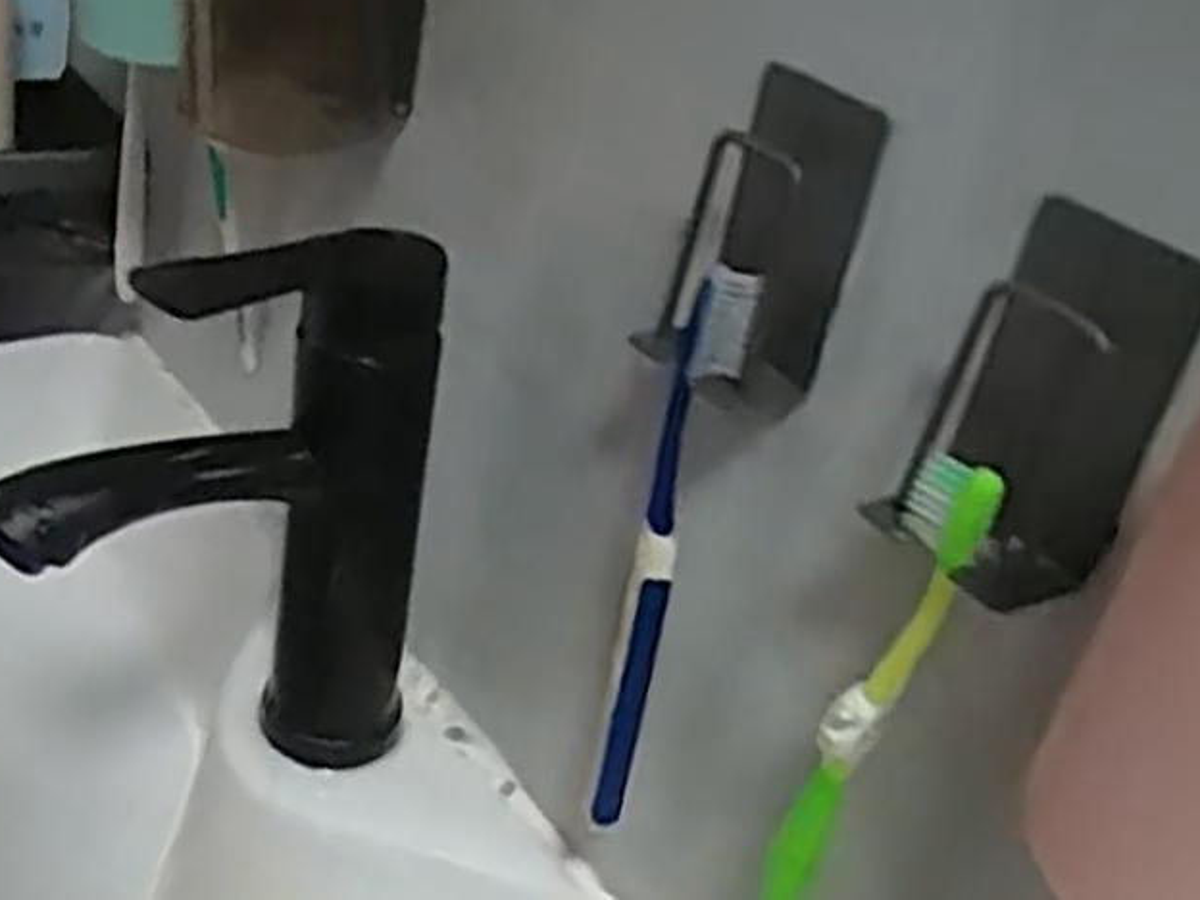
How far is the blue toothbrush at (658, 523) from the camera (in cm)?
39.9
